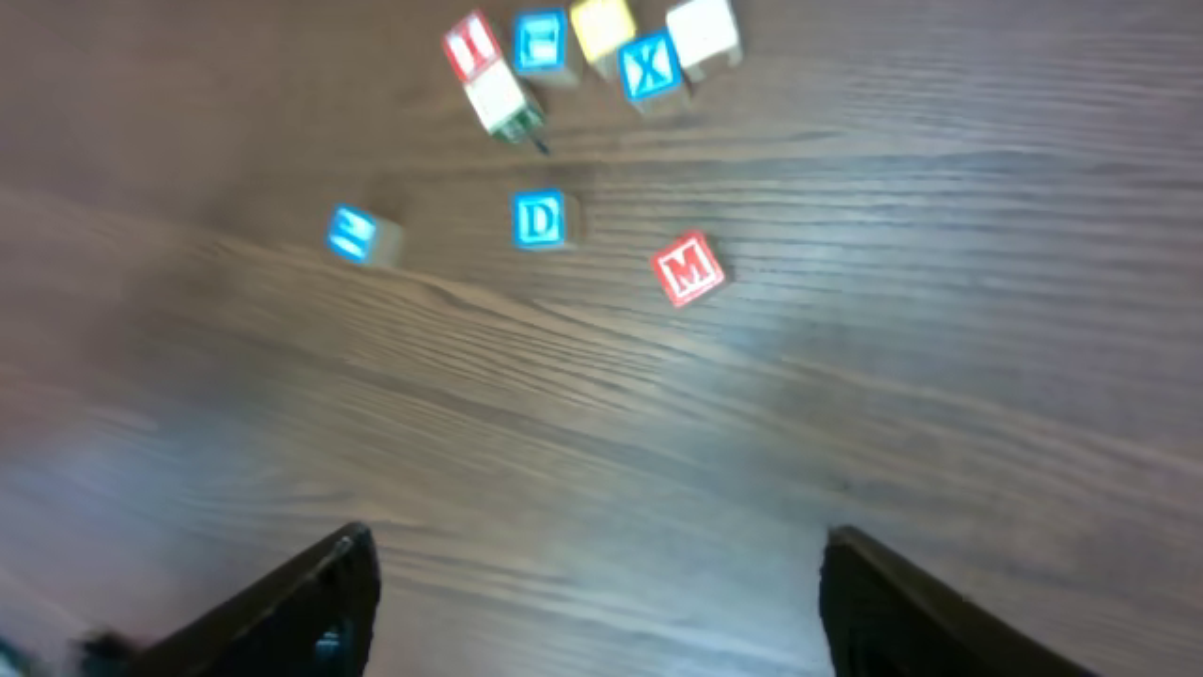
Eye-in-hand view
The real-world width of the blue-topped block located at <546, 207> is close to 3.7cm.
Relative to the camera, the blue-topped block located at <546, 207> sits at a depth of 33.7cm.
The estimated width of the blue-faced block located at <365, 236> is 3.1cm.
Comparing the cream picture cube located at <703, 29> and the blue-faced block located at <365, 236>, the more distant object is the blue-faced block.
